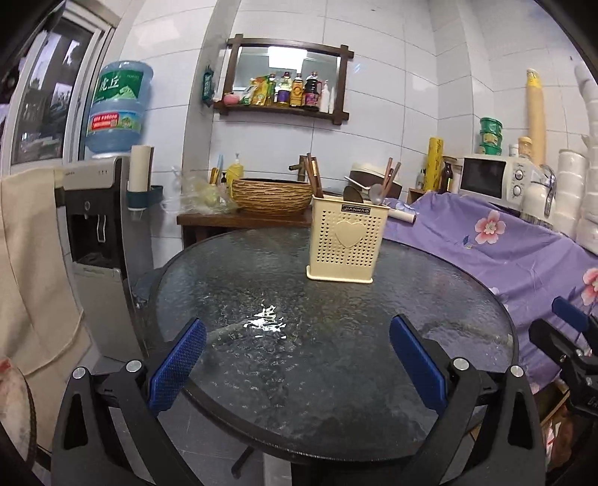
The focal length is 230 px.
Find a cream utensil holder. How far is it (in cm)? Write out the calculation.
Location: (347, 230)
Opposite edges: (310, 236), (380, 243)
Size in the image = √((380 − 310)² + (243 − 236)²) = 70 px
Actual size ≈ 13.4 cm
Depth = focal length × actual size ÷ size in the image = 230 × 13.4 ÷ 70 = 44.0 cm
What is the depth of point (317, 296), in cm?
38.8
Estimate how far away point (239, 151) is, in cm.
121.4
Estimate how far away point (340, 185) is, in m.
1.347
